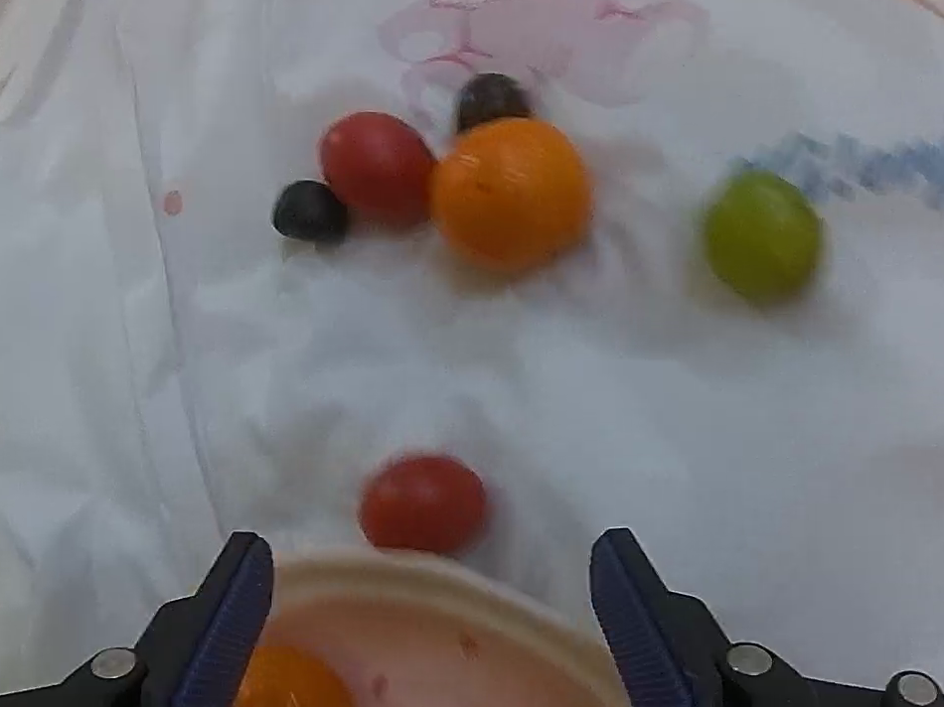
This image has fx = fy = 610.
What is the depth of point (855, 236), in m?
0.126
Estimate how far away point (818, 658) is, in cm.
11.7
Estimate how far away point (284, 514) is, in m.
0.187
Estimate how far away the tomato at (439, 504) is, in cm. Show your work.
Real span ~ 3.4 cm
Endpoints: (360, 495), (491, 510)
Apparent span = sqrt((491 - 360)**2 + (510 - 495)**2) = 132 px
Distance from the camera = focal length * real span / apparent span = 610 * 3.4 / 132 = 15.7 cm
